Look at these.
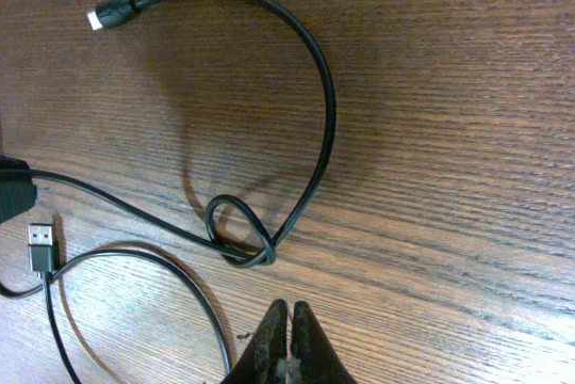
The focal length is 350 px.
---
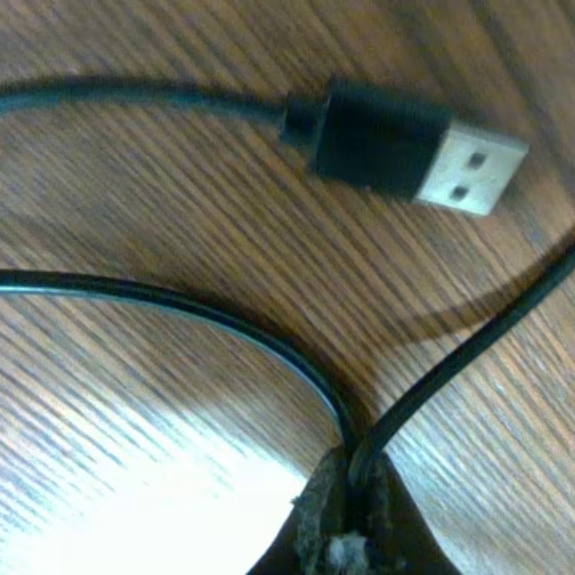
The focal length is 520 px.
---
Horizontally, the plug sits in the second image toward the right.
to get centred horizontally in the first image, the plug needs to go right.
